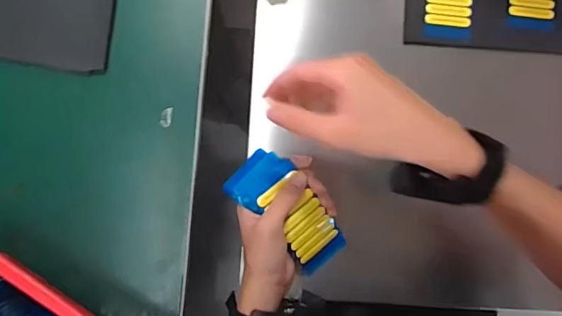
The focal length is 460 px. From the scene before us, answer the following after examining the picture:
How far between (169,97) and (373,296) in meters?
0.391

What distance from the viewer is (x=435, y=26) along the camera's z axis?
523 mm

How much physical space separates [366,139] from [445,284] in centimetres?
35.7

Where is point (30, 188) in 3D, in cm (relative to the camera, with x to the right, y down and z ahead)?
(-26.6, 3.2, 48.3)

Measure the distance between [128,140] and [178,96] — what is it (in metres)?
0.086

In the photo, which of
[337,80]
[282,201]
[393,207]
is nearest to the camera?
[337,80]

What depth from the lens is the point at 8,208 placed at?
0.477 m

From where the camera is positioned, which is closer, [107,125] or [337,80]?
[337,80]

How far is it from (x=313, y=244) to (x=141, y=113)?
0.854 ft

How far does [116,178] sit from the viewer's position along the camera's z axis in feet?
1.809

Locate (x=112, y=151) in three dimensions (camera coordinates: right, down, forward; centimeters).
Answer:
(-19.8, -0.8, 53.7)

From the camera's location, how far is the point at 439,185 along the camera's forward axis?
39.6 centimetres

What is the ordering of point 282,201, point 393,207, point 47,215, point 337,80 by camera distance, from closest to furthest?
point 337,80 < point 282,201 < point 47,215 < point 393,207

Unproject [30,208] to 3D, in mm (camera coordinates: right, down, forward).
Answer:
(-269, 54, 488)

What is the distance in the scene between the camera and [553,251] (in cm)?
36.7

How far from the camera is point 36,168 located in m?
0.484

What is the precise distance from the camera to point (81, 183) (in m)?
0.522

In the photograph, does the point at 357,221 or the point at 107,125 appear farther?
the point at 357,221

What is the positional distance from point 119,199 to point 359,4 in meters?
0.497

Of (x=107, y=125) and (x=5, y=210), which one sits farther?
(x=107, y=125)

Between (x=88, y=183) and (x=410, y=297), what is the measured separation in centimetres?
44.5

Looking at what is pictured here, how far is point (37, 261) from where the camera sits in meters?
0.505

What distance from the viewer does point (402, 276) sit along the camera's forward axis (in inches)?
24.99
